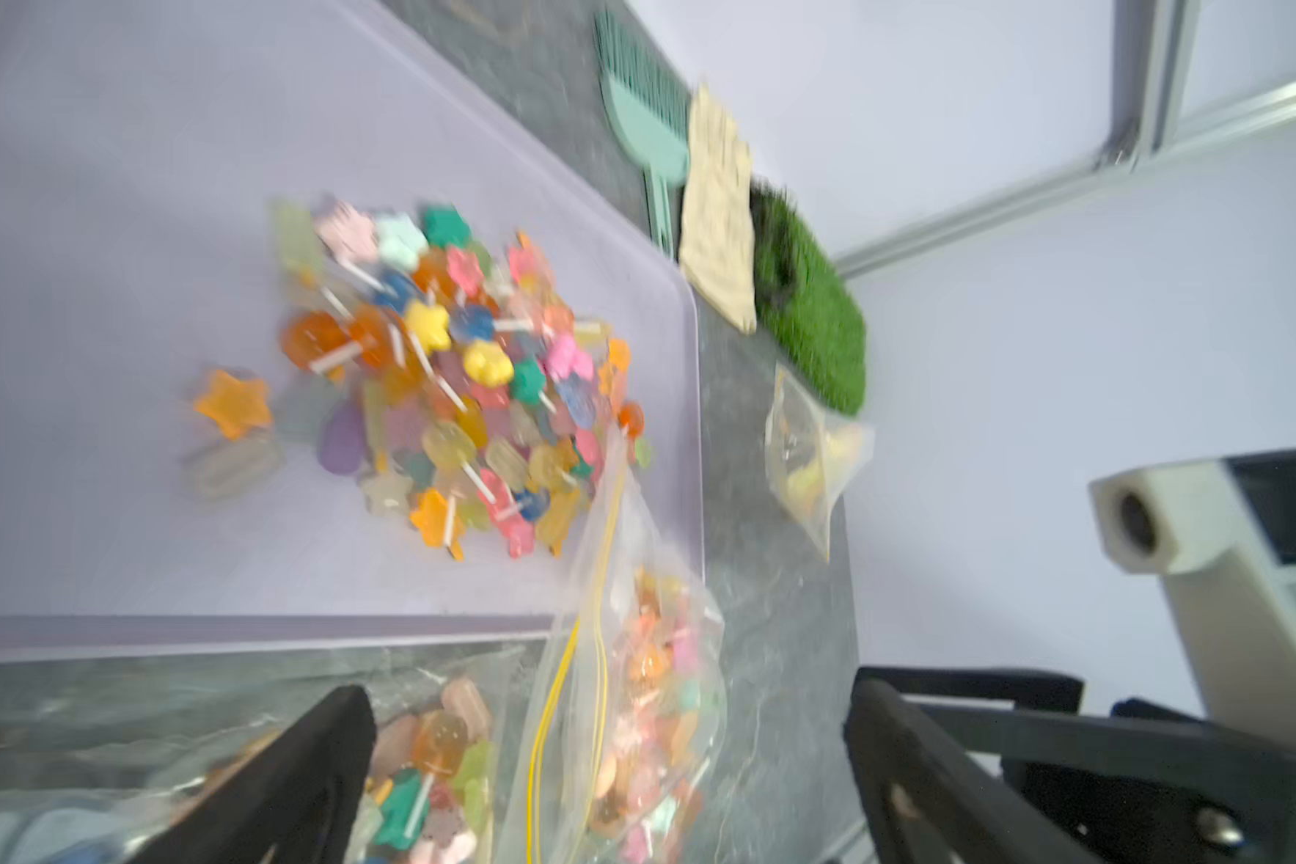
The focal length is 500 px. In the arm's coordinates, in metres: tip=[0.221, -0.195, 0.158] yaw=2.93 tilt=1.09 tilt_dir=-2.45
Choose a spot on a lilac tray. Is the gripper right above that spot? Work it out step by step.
Lilac tray: pixel (115, 133)
Going straight down, the gripper lands at: (306, 661)
Error right in the image ≈ -0.086 m
Error up in the image ≈ 0.157 m
Image right, in the arm's axes = (cos(yaw), sin(yaw)) = (cos(2.93), sin(2.93)) = (-0.978, 0.210)
Image up, in the arm's axes = (-sin(yaw), cos(yaw)) = (-0.210, -0.978)
Move = error right × image right + error up × image up = -0.086 × (-0.978, 0.210) + 0.157 × (-0.210, -0.978) = (0.051, -0.172) m
Target = tip + move = (0.221, -0.195) + (0.051, -0.172) = (0.272, -0.367) m
Distance to move = √(0.051² + (-0.172)²) = 0.179 m
Lined up (within 0.02 m)? 0.179 ≥ 0.02, so no
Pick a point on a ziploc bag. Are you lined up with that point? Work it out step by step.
Ziploc bag: pixel (623, 728)
Going straight down, the gripper lands at: (306, 661)
Error right in the image ≈ 0.158 m
Error up in the image ≈ -0.042 m
Image right, in the arm's axes = (cos(yaw), sin(yaw)) = (cos(2.93), sin(2.93)) = (-0.978, 0.210)
Image up, in the arm's axes = (-sin(yaw), cos(yaw)) = (-0.210, -0.978)
Move = error right × image right + error up × image up = 0.158 × (-0.978, 0.210) + (-0.042) × (-0.210, -0.978) = (-0.146, 0.074) m
Target = tip + move = (0.221, -0.195) + (-0.146, 0.074) = (0.075, -0.121) m
Distance to move = √((-0.146)² + 0.074²) = 0.164 m
Lined up (within 0.02 m)? 0.164 ≥ 0.02, so no
